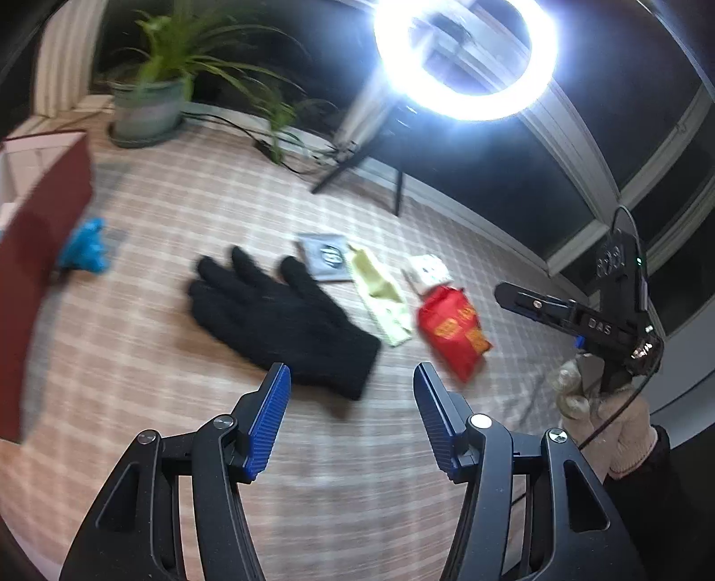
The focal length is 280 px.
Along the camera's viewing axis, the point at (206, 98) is 390 mm out.
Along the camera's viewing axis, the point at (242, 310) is 241 mm out.
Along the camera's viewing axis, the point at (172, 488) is 56 mm out.
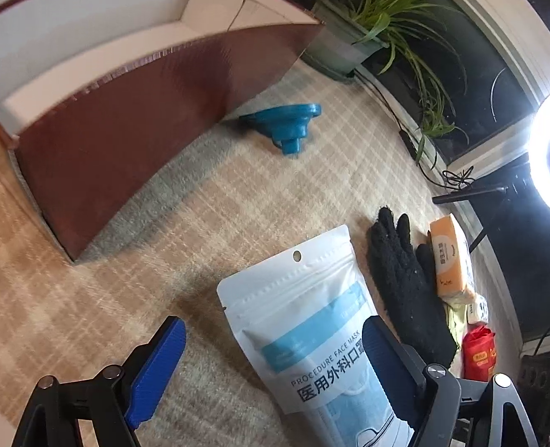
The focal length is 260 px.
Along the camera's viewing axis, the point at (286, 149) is 233 mm out.
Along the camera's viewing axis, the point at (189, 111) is 140 mm out.
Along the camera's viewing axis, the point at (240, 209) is 203 mm out.
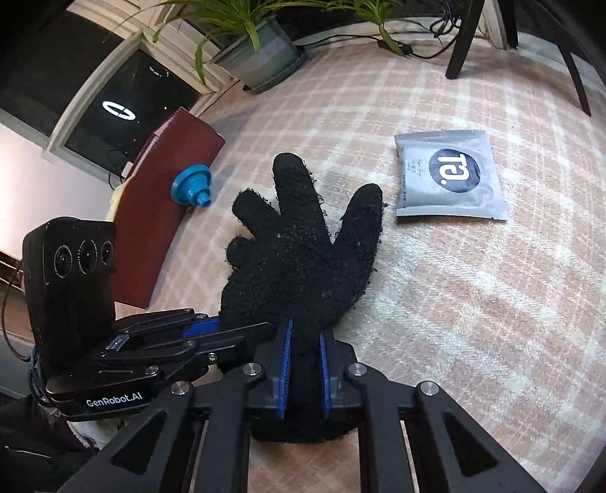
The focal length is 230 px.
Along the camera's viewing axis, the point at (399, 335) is 122 mm out.
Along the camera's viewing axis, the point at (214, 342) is 107 mm out.
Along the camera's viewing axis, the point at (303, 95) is 264 mm out.
